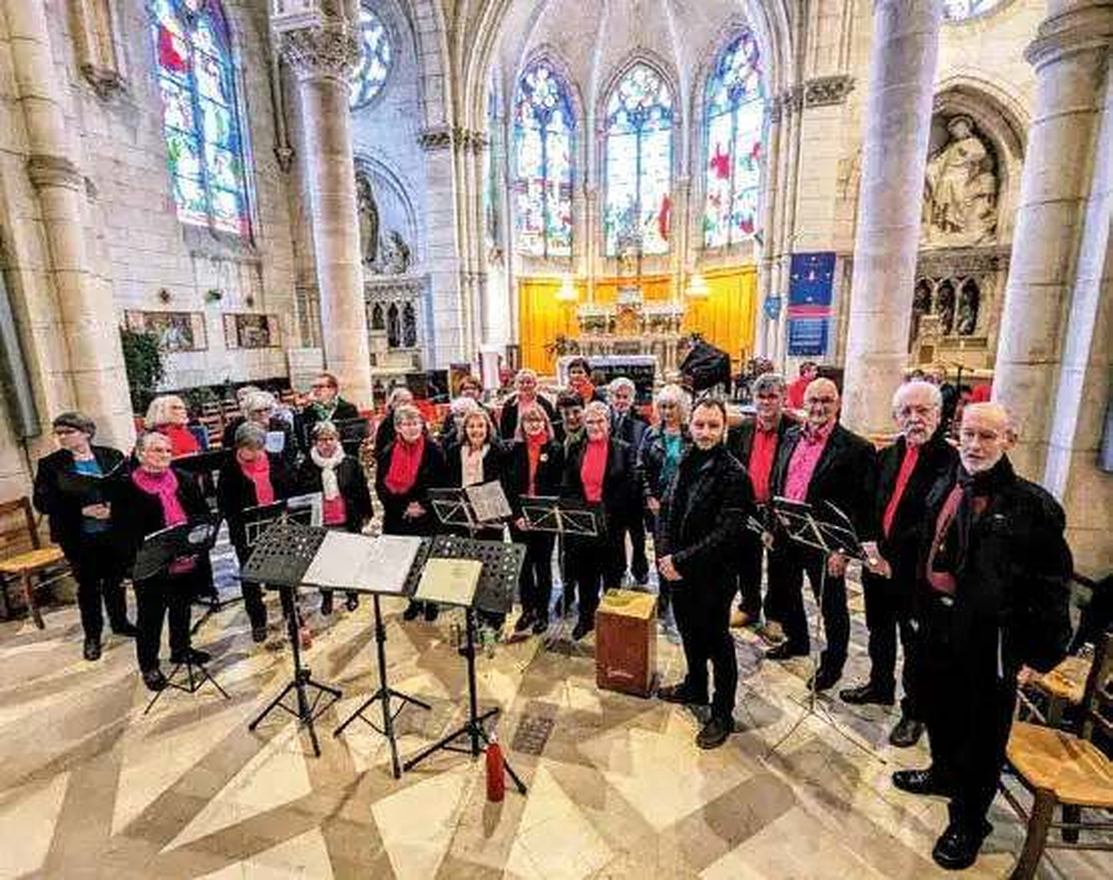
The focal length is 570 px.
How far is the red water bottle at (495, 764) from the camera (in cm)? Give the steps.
Opposite edges: (493, 734), (495, 802)
Real span: about 33.5 cm
Span in pixels = sqrt((495 - 493)^2 + (802 - 734)^2) = 68 px
Distance from the camera = focal length * real span / span in pixels = 570 * 33.5 / 68 = 280.8 cm
